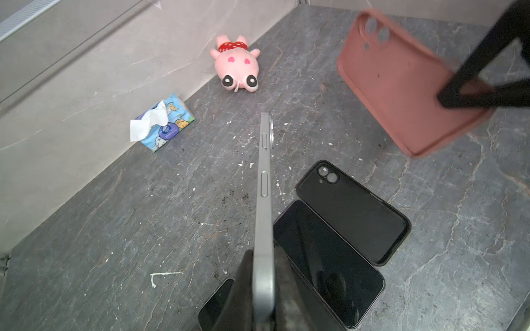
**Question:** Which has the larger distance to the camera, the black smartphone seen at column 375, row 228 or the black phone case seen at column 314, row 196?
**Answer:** The black phone case.

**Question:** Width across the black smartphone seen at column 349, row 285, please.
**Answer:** ~7.3 cm.

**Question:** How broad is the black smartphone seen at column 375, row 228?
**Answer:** ~7.6 cm.

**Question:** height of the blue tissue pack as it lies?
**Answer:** ~6.0 cm.

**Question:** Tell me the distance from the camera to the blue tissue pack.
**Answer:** ~47.9 cm.

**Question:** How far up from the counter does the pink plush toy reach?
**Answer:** ~8.8 cm.

